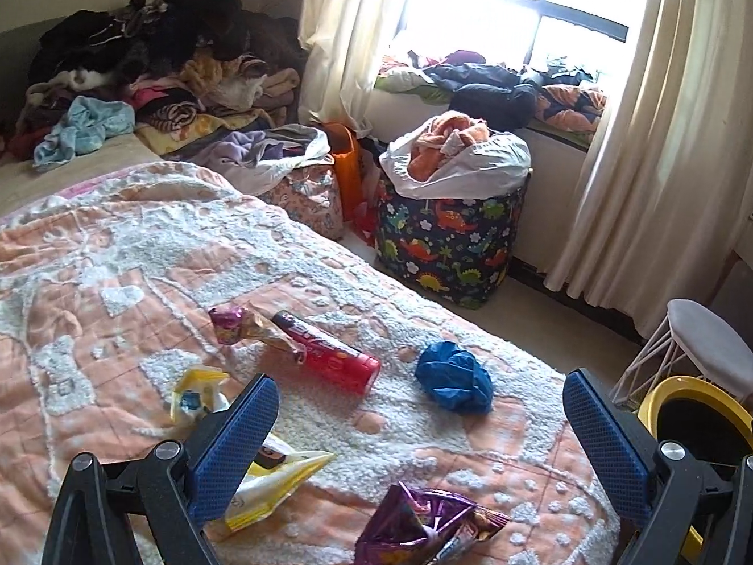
Checking: how far is the yellow wrapper at (268, 475) from my camera right now? [cm] A rough figure will do. Digits only. -> 15
Width of the crumpled blue ball please. [cm] A rough figure will do. Digits only. -> 7
what is distance of the white stool to the camera
[cm] A rough figure will do. Digits only. -> 57
Which one is less deep in the scene, the floral bag at (302, 193) or the small purple-and-gold wrapper at (245, 324)? -> small purple-and-gold wrapper
